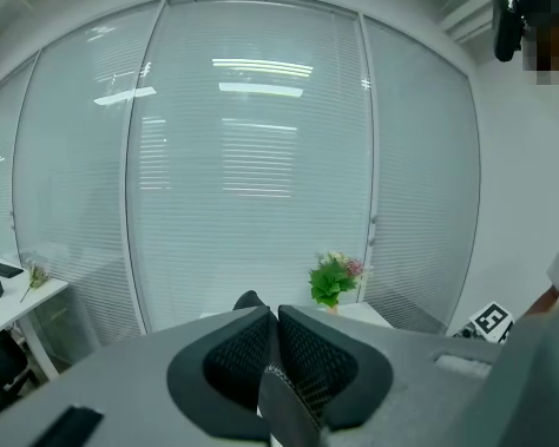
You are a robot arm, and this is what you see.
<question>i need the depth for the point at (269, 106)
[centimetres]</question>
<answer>Roughly 67.2cm</answer>
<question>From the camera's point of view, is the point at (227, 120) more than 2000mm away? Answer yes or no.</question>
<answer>No</answer>
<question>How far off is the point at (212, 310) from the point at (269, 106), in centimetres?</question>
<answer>Roughly 95.8cm</answer>
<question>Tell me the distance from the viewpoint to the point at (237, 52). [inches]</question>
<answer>Roughly 23.8in</answer>
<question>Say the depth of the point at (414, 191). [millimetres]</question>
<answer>Roughly 834mm</answer>
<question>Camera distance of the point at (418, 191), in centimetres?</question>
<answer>Roughly 83.8cm</answer>
